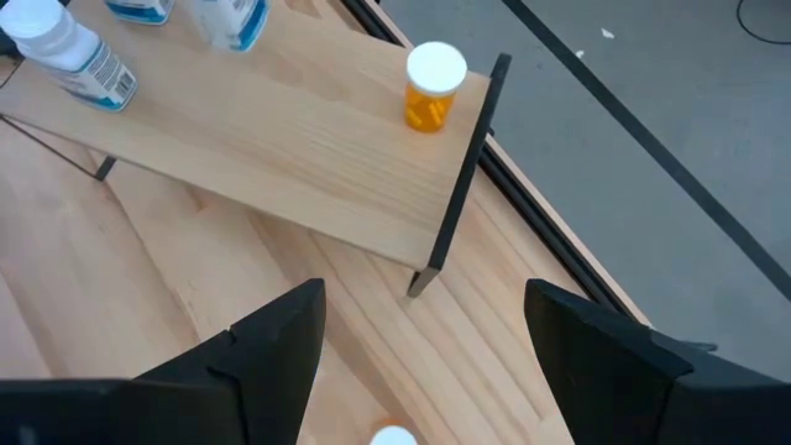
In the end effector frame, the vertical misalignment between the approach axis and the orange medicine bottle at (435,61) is 6.5 cm up.
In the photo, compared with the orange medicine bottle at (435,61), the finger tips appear lower.
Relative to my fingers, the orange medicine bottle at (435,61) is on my right.
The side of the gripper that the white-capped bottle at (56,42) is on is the left.
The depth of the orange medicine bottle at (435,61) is 29.9 cm.
